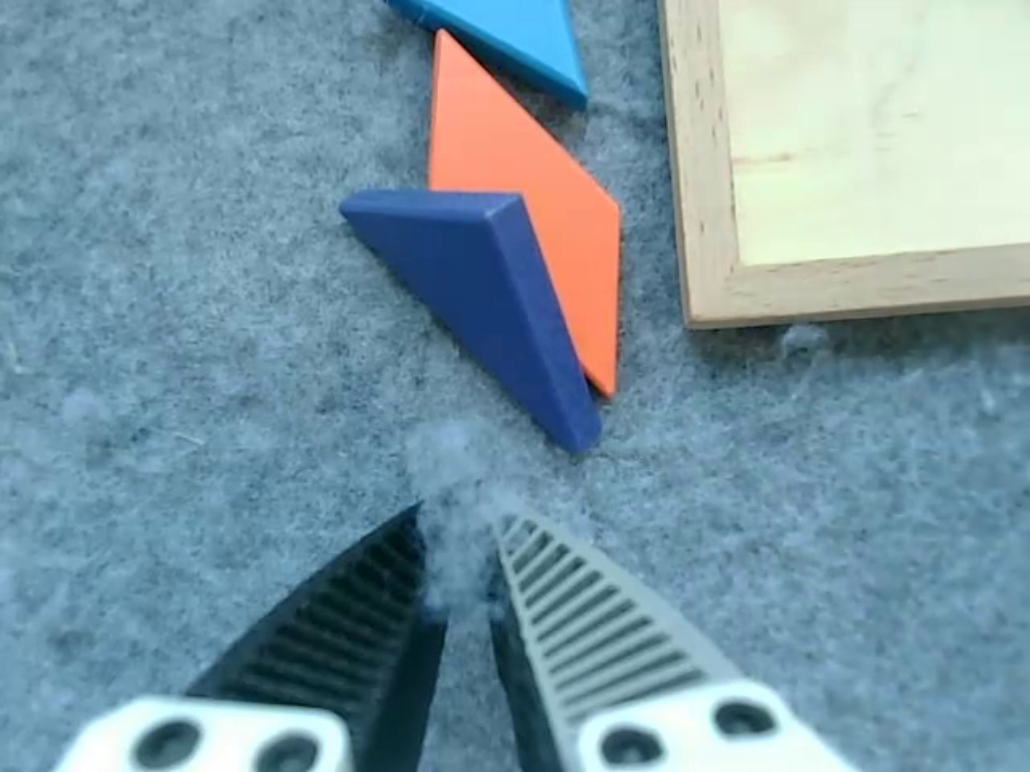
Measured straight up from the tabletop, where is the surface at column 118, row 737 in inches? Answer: 2.7
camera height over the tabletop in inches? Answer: 5.4
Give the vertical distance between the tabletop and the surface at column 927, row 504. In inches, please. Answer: 0.0
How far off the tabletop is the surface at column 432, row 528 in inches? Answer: 0.6
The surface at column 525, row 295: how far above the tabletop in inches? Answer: 1.0
